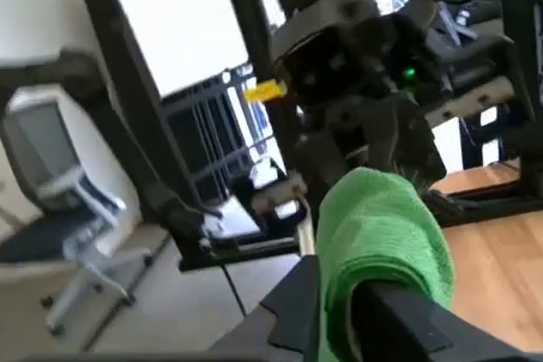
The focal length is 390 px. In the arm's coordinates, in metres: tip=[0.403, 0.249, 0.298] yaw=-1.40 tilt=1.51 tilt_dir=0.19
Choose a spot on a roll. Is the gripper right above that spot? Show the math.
Roll: pixel (382, 252)
Where the gripper would land: (337, 272)
Error right in the image ≈ 0.013 m
Error up in the image ≈ -0.017 m (measured in the arm's xy plane; from this camera angle, the point appears above the landing spot)
Image right, in the arm's axes = (cos(yaw), sin(yaw)) = (cos(-1.40), sin(-1.40)) = (0.170, -0.985)
Image up, in the arm's axes = (-sin(yaw), cos(yaw)) = (0.985, 0.170)
Move = error right × image right + error up × image up = 0.013 × (0.170, -0.985) + (-0.017) × (0.985, 0.170) = (-0.015, -0.016) m
New position = tip + move = (0.403, 0.249) + (-0.015, -0.016) = (0.388, 0.233) m
Length of the move = √((-0.015)² + (-0.016)²) = 0.022 m
Lined up (within 0.02 m)? 0.022 ≥ 0.02, so no
